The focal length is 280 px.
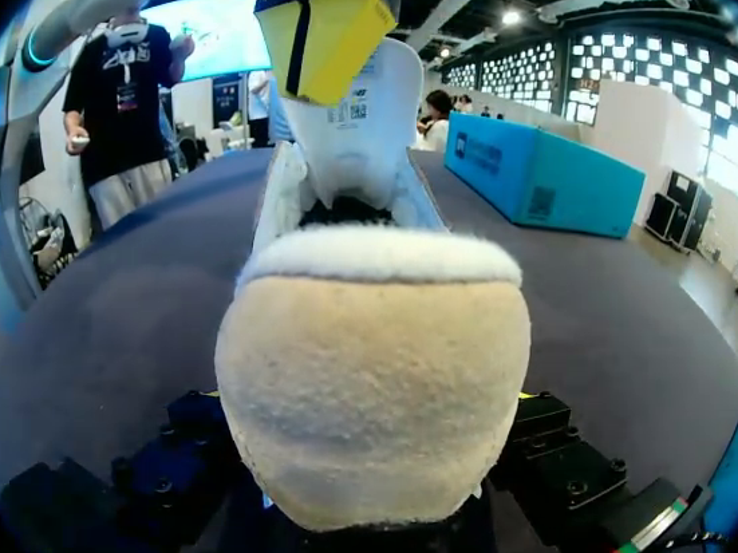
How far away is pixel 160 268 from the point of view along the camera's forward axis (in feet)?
0.755

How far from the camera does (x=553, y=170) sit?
31.0 cm

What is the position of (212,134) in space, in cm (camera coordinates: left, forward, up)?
(242.9, 347.7, 219.8)

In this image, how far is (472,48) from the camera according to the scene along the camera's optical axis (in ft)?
16.338

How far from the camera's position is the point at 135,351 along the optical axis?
0.146m

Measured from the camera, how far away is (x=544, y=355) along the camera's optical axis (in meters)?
0.166

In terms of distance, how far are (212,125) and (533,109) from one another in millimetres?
6092

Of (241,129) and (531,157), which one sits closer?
(531,157)

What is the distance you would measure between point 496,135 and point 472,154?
0.096m

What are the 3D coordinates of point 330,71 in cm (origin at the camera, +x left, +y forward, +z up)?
(1.1, 6.5, 5.9)

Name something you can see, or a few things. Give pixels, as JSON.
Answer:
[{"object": "tongue", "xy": [366, 123]}]

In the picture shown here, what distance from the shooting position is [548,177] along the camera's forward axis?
31.6cm

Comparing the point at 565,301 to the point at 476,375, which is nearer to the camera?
the point at 476,375

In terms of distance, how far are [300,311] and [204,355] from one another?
0.151 metres

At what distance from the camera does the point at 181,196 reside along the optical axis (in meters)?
0.419

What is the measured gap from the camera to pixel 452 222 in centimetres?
34.3

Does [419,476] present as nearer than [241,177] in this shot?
Yes

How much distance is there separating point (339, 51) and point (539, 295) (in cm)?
24.6
